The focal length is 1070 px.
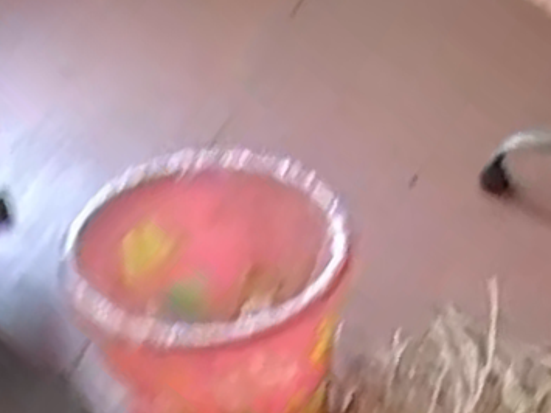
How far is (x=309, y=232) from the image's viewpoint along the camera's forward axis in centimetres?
102.9

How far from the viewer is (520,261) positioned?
132.4 centimetres

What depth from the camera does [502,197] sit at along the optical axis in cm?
135.5

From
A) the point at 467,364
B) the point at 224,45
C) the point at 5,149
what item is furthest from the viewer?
the point at 224,45

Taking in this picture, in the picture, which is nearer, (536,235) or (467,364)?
(467,364)

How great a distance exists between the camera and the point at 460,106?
218.9 cm

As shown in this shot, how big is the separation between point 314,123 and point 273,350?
1.46m

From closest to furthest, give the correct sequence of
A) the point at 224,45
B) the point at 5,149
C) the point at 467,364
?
1. the point at 467,364
2. the point at 5,149
3. the point at 224,45

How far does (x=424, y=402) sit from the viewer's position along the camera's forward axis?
1.01 metres

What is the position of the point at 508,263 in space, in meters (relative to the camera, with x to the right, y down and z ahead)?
(0.294, 0.072, 1.329)

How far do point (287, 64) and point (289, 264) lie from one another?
49.97 inches

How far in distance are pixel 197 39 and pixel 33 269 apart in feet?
3.62

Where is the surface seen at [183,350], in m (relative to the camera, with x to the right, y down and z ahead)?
(-0.071, 0.115, 0.879)

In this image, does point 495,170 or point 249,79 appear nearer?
point 495,170

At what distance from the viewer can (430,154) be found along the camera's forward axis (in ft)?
7.47

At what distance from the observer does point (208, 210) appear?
1.06 metres

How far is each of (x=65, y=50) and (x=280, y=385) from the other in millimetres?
1505

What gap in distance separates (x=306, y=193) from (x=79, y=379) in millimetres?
286

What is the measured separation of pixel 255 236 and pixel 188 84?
4.332ft

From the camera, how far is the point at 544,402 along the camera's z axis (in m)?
1.01

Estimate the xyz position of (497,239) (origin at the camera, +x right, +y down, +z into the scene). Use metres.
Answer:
(0.282, 0.043, 1.341)

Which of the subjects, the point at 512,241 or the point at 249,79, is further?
the point at 249,79

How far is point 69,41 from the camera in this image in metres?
2.29
